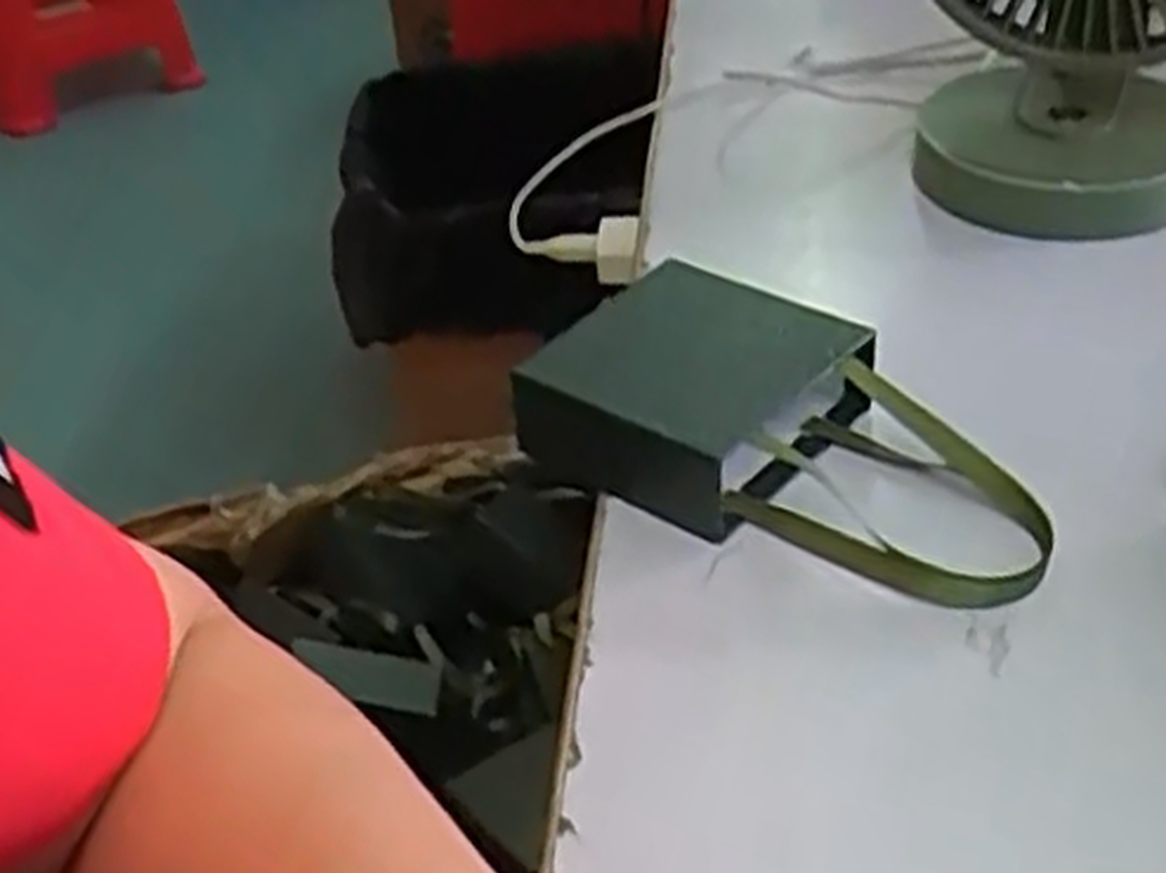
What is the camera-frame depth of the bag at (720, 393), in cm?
46.0
